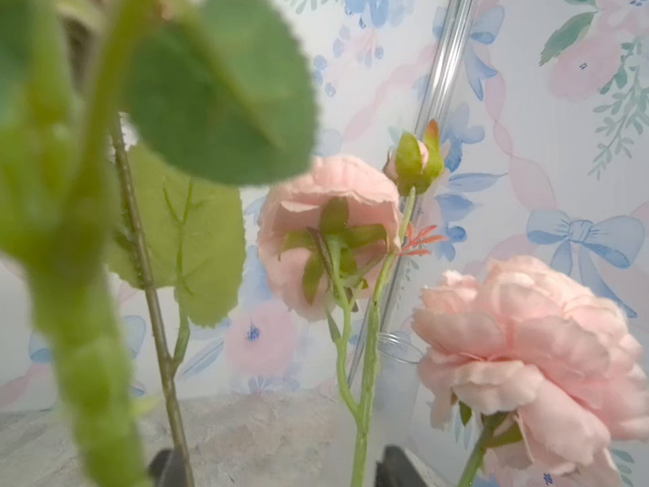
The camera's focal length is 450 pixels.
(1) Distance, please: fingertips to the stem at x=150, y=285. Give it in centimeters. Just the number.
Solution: 8.3
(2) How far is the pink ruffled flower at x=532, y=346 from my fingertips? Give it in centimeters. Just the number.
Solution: 9.3
